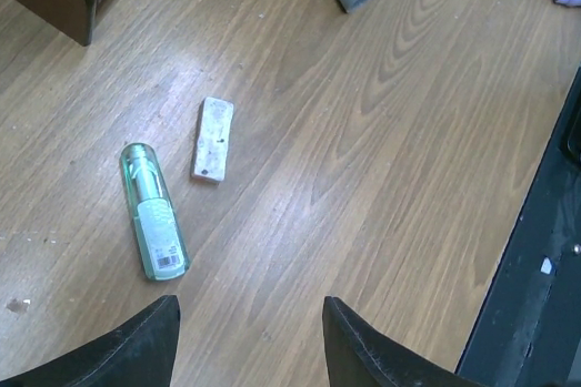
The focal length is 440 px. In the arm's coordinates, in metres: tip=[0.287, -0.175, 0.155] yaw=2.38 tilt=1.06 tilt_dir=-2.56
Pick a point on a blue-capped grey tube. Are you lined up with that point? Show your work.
Blue-capped grey tube: at (356, 0)
Spot straight below the gripper: (176, 311)
Offset right in the picture ≈ 0.127 m
Offset up in the picture ≈ 0.240 m
Picture right, in the arm's axes = (cos(yaw), sin(yaw)) = (cos(2.38), sin(2.38)) = (-0.724, 0.690)
Picture up, in the arm's axes = (-sin(yaw), cos(yaw)) = (-0.690, -0.724)
Move = offset right × picture right + offset up × picture up = 0.127 × (-0.724, 0.690) + 0.240 × (-0.690, -0.724) = (-0.258, -0.086) m
Target = tip + move = (0.287, -0.175) + (-0.258, -0.086) = (0.029, -0.261) m
Distance to move = √((-0.258)² + (-0.086)²) = 0.272 m
Lined up (within 0.02 m)? 0.272 ≥ 0.02, so no
